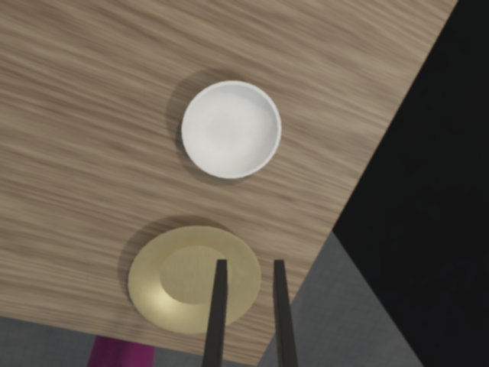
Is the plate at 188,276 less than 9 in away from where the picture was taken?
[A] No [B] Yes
A
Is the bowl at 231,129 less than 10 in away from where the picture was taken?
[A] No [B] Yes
A
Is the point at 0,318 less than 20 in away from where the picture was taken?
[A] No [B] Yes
A
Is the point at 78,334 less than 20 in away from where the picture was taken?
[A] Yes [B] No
B
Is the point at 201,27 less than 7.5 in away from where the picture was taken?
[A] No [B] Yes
A
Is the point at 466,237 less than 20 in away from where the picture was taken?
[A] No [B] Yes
A
